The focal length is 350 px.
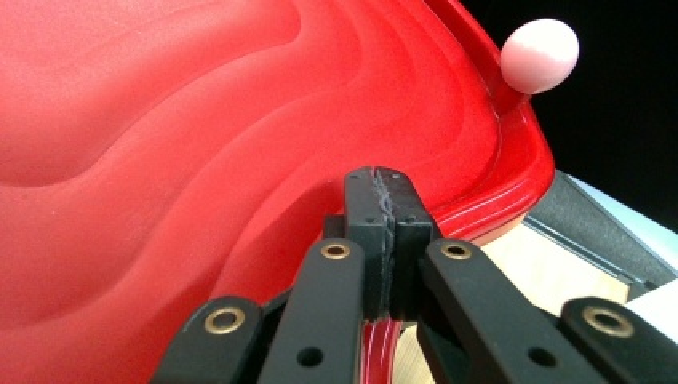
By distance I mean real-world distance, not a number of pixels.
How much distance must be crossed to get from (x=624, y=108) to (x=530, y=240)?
295mm

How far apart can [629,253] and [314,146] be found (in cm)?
173.5

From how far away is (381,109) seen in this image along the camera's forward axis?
14.6 centimetres

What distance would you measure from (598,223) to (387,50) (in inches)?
66.59

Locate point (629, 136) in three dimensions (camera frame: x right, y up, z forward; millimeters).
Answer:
(513, 98, 609)

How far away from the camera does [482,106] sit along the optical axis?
17.2 centimetres

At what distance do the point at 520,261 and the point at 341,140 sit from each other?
18.13 inches

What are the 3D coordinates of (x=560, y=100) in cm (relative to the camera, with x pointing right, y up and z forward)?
(41.9, 17.4, 65.3)

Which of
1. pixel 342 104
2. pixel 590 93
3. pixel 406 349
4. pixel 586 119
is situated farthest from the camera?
pixel 586 119

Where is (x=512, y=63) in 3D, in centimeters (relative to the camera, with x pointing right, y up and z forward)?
(7.9, 5.9, 15.8)

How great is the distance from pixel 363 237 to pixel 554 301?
1.638 feet

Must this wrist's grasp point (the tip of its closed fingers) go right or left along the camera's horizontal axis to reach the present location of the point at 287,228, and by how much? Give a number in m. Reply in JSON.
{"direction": "left", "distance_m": 0.027}

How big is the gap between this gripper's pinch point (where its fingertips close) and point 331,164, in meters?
0.024

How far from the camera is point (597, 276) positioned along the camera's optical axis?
0.501 m

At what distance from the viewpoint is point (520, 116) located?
16.7 cm

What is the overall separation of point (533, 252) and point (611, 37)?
338mm

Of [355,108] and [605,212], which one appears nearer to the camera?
[355,108]

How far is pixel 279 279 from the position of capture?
10.0 centimetres

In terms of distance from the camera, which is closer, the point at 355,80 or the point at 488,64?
the point at 355,80

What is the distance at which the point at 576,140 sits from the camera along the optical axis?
0.692 meters

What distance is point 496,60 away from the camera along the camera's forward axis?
17.0cm

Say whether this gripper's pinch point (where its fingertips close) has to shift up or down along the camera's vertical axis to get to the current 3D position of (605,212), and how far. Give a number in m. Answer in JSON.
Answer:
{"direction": "down", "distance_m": 0.085}

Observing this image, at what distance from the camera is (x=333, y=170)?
0.418 feet

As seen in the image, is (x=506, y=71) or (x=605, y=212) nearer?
(x=506, y=71)

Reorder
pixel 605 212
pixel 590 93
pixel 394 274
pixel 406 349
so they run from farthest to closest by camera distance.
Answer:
pixel 605 212, pixel 590 93, pixel 406 349, pixel 394 274

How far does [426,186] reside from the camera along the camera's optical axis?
0.138 metres

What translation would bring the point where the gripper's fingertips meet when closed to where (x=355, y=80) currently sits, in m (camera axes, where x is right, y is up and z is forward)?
(-0.003, 0.049, 0.035)
